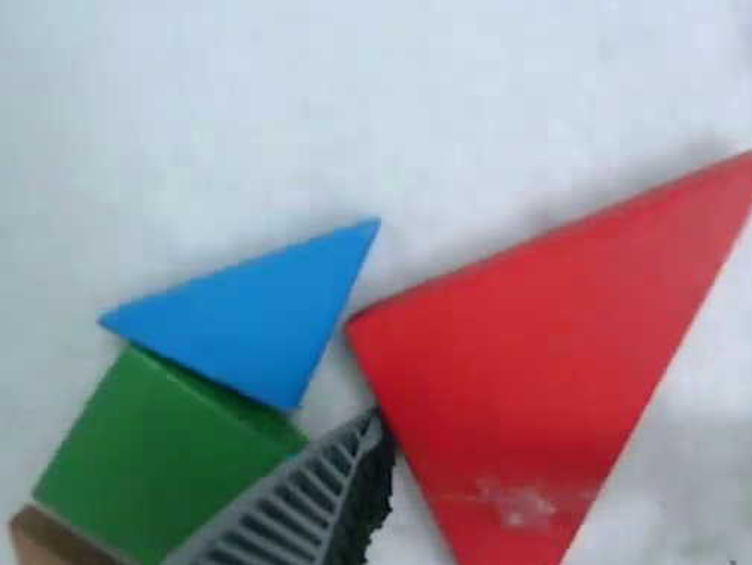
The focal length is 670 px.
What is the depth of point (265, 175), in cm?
10.8
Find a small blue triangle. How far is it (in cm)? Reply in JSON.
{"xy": [252, 318], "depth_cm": 10.9}
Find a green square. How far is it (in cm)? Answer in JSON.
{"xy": [154, 452], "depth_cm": 11.2}
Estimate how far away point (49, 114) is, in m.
0.106
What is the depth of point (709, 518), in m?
0.127
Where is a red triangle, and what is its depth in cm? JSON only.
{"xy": [548, 385], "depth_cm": 11.0}
